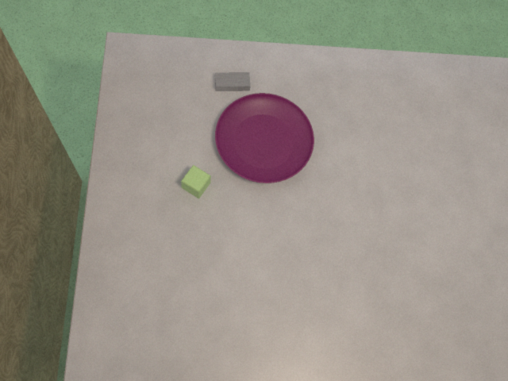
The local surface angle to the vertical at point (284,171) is 67 degrees.
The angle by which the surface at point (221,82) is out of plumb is 89 degrees.
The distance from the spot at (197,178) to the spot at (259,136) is 6.0 inches.
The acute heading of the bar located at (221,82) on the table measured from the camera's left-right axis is 4 degrees.
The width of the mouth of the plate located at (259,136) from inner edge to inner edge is 6.8 inches.
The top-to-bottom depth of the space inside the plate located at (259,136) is 0.7 inches.
